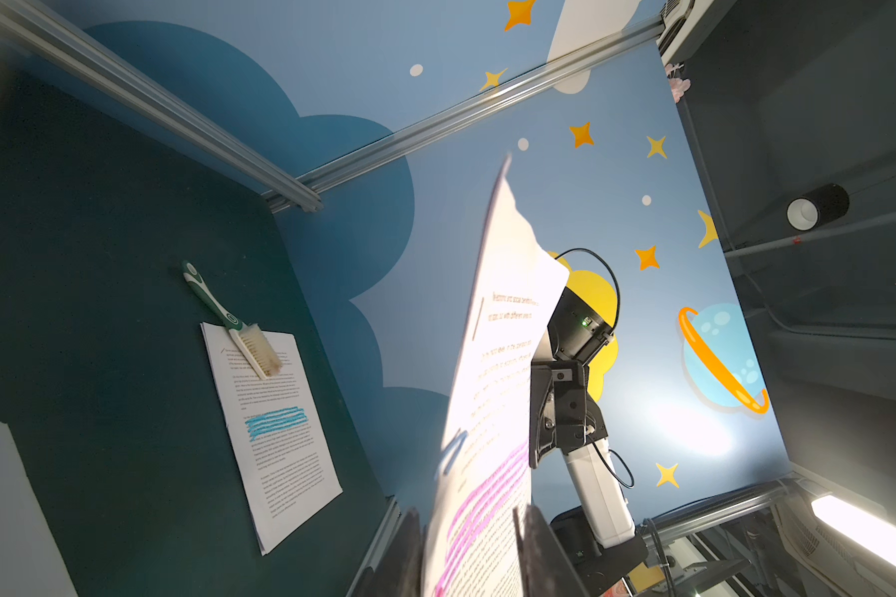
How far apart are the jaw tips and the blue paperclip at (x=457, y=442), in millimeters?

31

